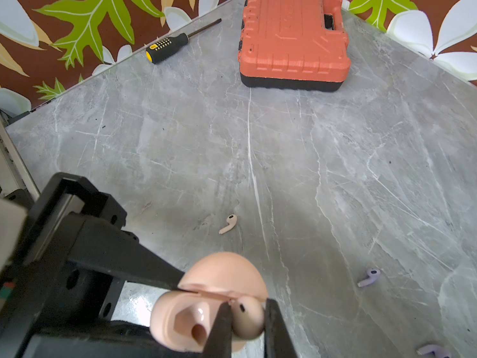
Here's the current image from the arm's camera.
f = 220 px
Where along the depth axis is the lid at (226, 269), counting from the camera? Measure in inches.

3.8 inches

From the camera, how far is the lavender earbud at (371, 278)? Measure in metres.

0.282 metres

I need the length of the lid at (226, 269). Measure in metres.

0.035 metres

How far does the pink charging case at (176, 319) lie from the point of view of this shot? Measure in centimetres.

9.1 centimetres

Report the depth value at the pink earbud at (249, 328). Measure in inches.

3.5 inches

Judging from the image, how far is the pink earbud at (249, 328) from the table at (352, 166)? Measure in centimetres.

32.8 centimetres

